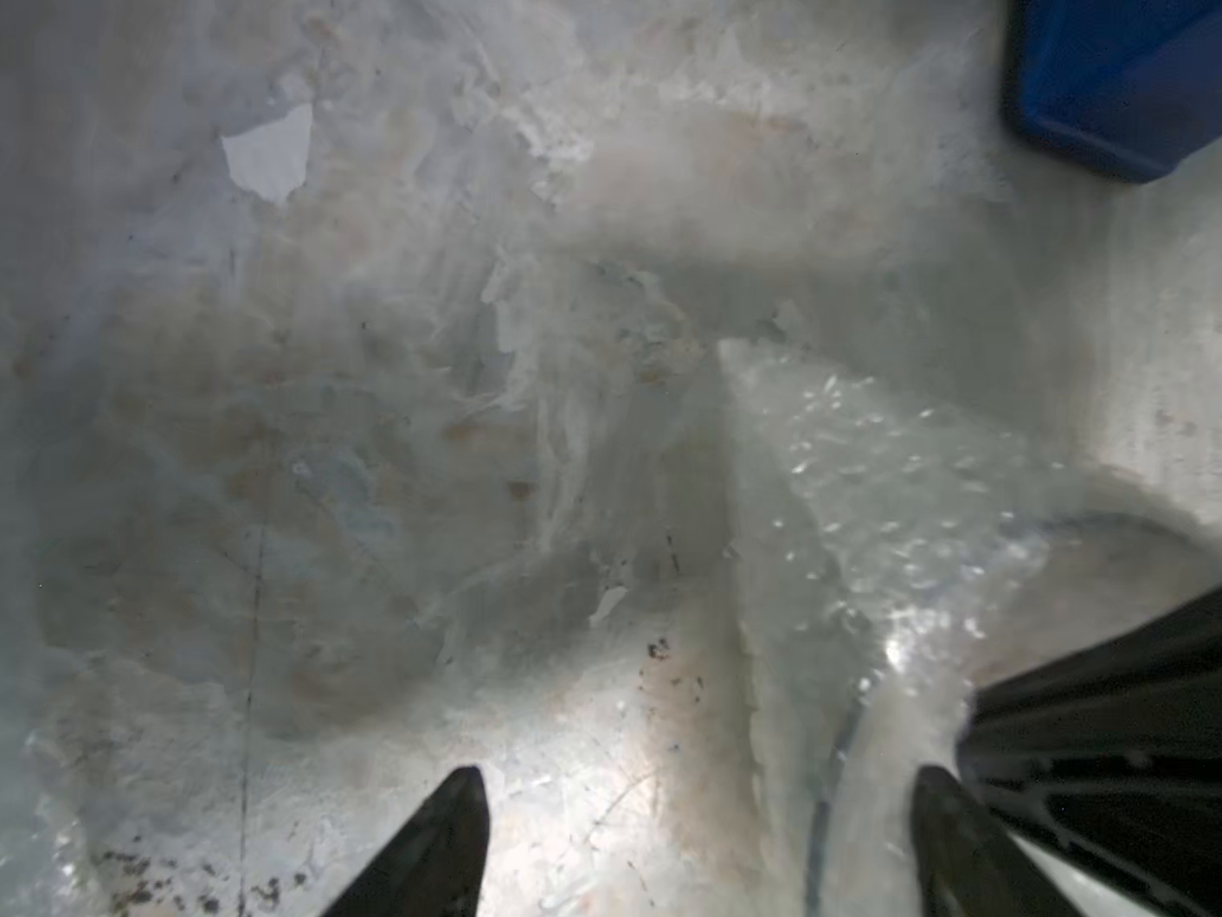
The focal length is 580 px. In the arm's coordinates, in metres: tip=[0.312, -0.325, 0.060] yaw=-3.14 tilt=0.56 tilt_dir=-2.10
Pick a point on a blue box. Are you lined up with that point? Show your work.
Blue box: at (1135, 44)
Where the gripper would land: (634, 670)
Error right in the image ≈ 0.118 m
Error up in the image ≈ 0.145 m
Image right, in the arm's axes = (cos(yaw), sin(yaw)) = (cos(-3.14), sin(-3.14)) = (-1.000, -0.002)
Image up, in the arm's axes = (-sin(yaw), cos(yaw)) = (0.002, -1.000)
Move = error right × image right + error up × image up = 0.118 × (-1.000, -0.002) + 0.145 × (0.002, -1.000) = (-0.118, -0.145) m
Target = tip + move = (0.312, -0.325) + (-0.118, -0.145) = (0.194, -0.470) m
Distance to move = √((-0.118)² + (-0.145)²) = 0.187 m
Lined up (within 0.02 m)? 0.187 ≥ 0.02, so no
